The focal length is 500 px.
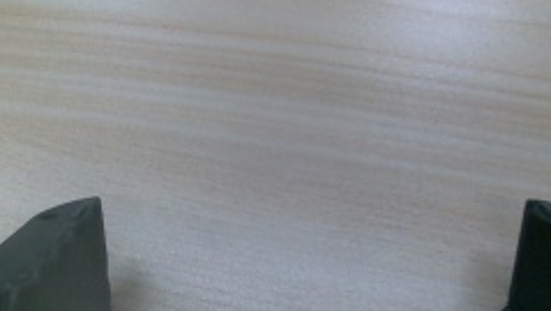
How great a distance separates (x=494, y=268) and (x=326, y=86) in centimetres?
6.1

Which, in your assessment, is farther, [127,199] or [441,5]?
[441,5]

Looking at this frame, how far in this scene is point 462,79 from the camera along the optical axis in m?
0.137

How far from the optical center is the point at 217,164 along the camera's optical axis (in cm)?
12.1

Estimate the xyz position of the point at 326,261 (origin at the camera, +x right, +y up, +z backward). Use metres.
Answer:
(0.011, -0.023, -0.108)

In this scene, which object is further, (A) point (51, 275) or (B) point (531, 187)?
(B) point (531, 187)

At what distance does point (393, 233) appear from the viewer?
112 mm

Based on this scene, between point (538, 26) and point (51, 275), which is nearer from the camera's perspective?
point (51, 275)

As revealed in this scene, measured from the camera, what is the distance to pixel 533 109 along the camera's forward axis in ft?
0.435

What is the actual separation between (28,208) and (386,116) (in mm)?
89

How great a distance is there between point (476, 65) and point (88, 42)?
0.352 ft

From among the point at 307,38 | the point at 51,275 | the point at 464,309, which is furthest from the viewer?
the point at 307,38

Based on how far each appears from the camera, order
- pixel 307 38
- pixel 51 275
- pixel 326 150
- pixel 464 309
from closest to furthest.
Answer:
pixel 51 275 < pixel 464 309 < pixel 326 150 < pixel 307 38

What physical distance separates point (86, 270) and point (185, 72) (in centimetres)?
7.1

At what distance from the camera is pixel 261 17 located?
148 mm

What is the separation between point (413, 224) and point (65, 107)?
3.60 inches

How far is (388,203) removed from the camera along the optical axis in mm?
117

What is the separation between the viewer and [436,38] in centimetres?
14.5

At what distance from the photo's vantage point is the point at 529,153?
12.5 cm

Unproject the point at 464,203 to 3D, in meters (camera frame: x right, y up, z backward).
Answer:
(0.044, -0.011, -0.117)

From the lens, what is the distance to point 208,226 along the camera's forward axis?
112 millimetres

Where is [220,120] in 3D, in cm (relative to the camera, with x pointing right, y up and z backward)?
(-1.4, 0.9, -12.8)
